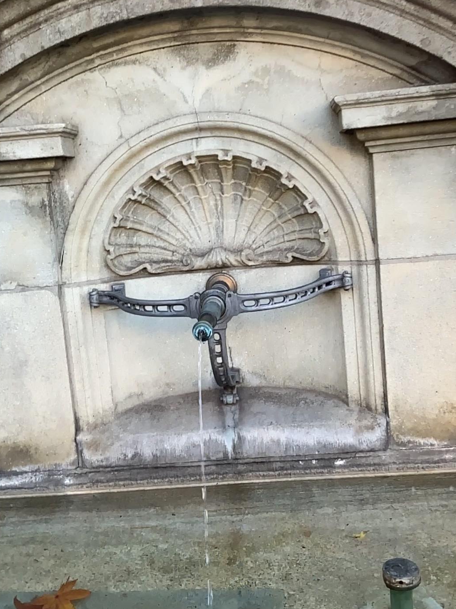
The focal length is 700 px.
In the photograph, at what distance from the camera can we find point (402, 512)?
1939 mm

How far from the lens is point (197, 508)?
2140 mm

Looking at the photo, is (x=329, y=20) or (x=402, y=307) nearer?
(x=329, y=20)

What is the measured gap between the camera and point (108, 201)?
201 cm

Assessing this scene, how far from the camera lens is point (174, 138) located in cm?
196

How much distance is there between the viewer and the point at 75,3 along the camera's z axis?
5.84 feet

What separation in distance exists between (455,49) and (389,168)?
1.13 ft

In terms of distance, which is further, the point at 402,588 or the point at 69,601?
the point at 69,601

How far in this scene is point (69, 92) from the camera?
76.4 inches

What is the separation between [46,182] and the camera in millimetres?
1977

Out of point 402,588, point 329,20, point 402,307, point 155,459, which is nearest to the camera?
point 402,588

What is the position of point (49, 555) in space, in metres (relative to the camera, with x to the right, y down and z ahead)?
(-0.54, 0.76, 2.16)

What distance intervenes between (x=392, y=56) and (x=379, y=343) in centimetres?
79

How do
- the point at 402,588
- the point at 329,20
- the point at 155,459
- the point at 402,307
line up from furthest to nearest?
the point at 155,459
the point at 402,307
the point at 329,20
the point at 402,588

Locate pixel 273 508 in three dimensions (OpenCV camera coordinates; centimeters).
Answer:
(14, 60, 209)

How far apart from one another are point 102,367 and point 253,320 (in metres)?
0.48

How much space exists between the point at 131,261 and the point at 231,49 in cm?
67

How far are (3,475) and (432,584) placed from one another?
1.28m

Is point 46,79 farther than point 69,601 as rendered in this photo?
No

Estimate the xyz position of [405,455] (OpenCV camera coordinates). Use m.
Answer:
(0.51, 0.44, 2.04)

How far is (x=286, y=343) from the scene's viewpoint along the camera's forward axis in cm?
213

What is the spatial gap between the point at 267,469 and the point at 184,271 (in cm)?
64

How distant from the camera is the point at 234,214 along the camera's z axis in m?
2.08
